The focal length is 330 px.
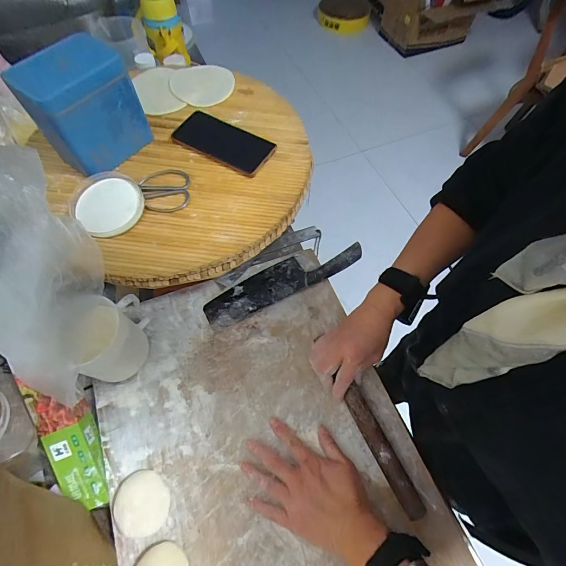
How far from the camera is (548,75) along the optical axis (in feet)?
4.573

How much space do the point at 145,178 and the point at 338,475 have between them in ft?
1.604

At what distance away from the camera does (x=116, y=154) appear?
494mm

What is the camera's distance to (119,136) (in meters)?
0.484

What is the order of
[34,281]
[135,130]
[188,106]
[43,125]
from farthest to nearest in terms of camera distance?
[188,106]
[135,130]
[43,125]
[34,281]

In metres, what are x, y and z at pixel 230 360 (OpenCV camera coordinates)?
(-0.078, 0.115, 0.484)

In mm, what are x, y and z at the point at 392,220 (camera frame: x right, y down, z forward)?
(632, -361, 1882)

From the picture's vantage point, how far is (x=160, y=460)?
1.404 ft

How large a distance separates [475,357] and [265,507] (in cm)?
31.5

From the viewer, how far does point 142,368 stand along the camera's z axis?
480mm

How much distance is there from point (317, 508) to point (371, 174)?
1.702 metres

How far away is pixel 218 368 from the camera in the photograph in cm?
47.7

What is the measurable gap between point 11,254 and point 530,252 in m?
0.414

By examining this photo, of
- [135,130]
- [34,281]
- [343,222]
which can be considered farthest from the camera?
[343,222]

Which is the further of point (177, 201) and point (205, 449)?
point (177, 201)

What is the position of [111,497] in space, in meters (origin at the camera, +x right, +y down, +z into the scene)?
(-0.214, 0.269, 0.409)

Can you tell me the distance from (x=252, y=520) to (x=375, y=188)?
68.21 inches

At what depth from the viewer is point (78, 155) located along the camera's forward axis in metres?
0.459

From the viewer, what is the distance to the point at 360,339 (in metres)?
0.430

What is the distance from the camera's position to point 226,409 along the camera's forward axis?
1.505ft

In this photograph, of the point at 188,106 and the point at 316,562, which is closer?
the point at 316,562

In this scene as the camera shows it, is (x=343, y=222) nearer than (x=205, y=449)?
No

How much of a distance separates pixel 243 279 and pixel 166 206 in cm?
16.4
